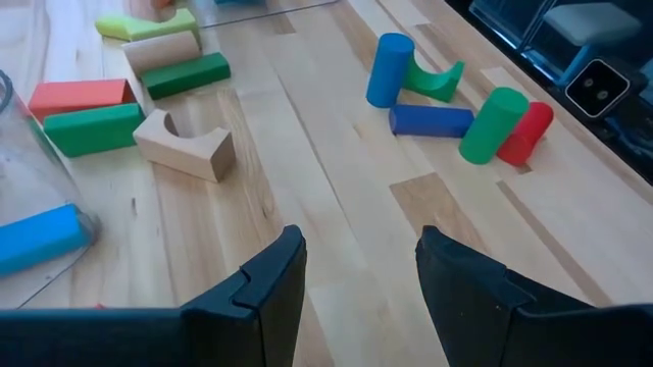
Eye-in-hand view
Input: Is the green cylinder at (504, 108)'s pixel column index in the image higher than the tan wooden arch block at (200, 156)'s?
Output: yes
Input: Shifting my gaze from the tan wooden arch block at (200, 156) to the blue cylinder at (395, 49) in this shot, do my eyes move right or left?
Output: right
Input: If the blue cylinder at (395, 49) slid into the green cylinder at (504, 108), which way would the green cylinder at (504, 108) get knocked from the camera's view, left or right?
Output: right
